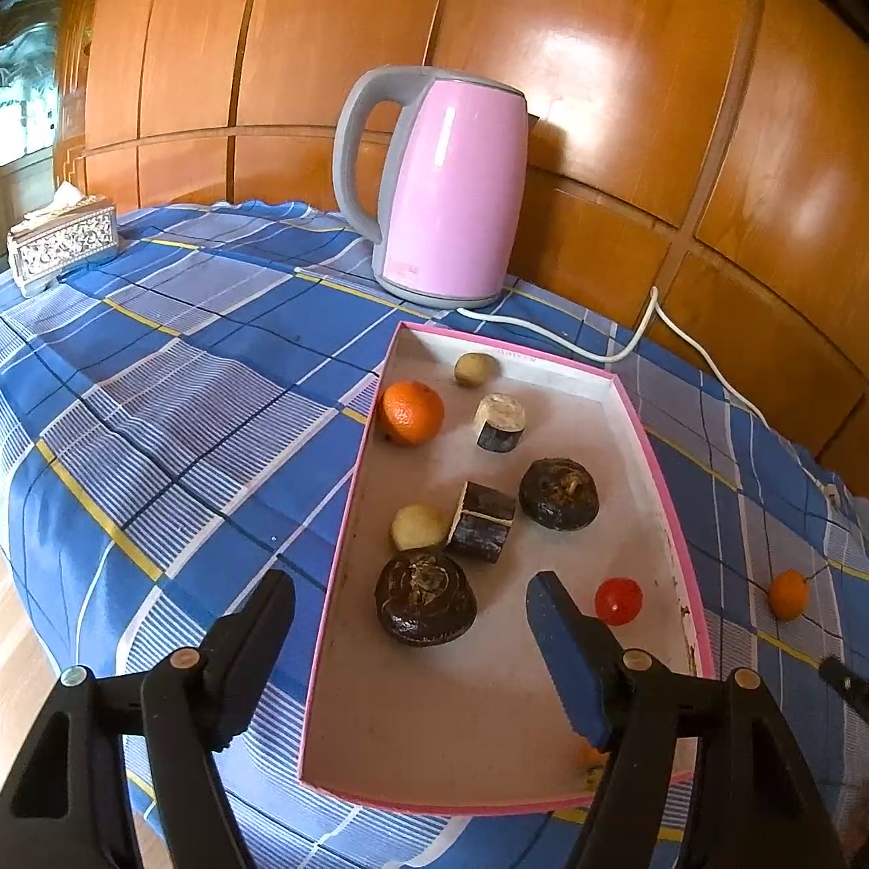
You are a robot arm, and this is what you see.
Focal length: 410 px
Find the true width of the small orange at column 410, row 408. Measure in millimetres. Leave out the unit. 37
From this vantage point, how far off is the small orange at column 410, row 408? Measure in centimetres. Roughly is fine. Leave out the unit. 23
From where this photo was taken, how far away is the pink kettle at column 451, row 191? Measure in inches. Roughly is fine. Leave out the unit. 12
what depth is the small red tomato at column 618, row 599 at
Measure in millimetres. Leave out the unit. 177
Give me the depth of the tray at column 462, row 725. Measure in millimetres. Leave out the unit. 147
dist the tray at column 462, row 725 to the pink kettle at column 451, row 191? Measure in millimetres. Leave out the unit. 389
